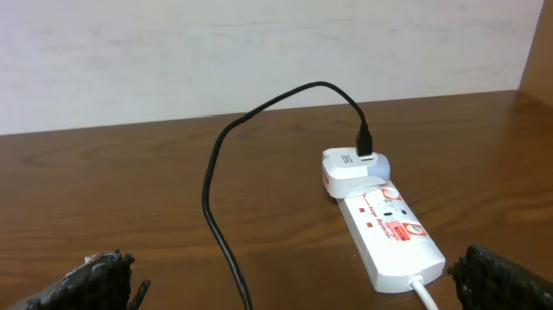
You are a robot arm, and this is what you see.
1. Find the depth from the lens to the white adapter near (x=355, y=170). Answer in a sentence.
The camera depth at the white adapter near (x=355, y=170) is 33.5 cm.
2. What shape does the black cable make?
It rises from the bottom of the photo and bends over in an arch, like an upside-down hook.
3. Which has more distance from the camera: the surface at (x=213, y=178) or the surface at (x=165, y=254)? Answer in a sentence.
As for the surface at (x=165, y=254) and the surface at (x=213, y=178), the farther away is the surface at (x=213, y=178).
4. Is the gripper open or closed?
It's open.
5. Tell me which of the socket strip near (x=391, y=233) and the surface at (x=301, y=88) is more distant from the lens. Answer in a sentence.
Between the socket strip near (x=391, y=233) and the surface at (x=301, y=88), the greater distance from the camera belongs to the surface at (x=301, y=88).
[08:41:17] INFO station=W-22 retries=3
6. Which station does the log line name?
W-22
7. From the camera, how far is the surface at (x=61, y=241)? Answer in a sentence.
The camera sees the surface at (x=61, y=241) at a depth of 35.7 cm.
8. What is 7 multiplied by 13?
91
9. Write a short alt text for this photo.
A white power strip with a plugged-in adapter and a black cable sits on a brown wooden surface between two dark gripper fingers.
